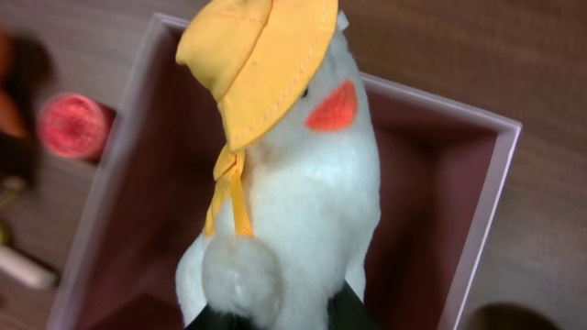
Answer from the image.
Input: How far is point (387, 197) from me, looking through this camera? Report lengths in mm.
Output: 231 mm
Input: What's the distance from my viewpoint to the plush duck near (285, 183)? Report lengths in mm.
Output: 83 mm
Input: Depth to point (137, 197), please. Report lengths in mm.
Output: 190 mm
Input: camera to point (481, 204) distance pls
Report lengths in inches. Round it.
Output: 6 in
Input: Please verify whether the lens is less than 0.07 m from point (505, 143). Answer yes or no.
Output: no
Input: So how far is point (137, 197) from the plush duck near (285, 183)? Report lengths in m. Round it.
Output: 0.15 m
